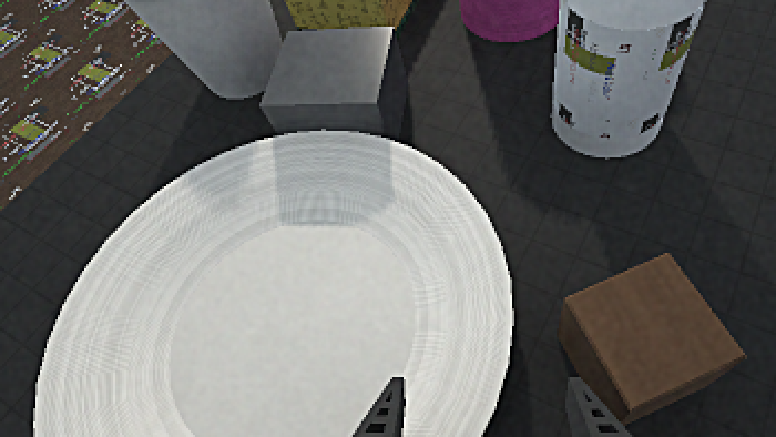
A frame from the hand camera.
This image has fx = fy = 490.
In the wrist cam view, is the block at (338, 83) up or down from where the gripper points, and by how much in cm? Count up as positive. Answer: 7.8
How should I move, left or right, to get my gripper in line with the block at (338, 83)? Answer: left
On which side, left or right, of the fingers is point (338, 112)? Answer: left
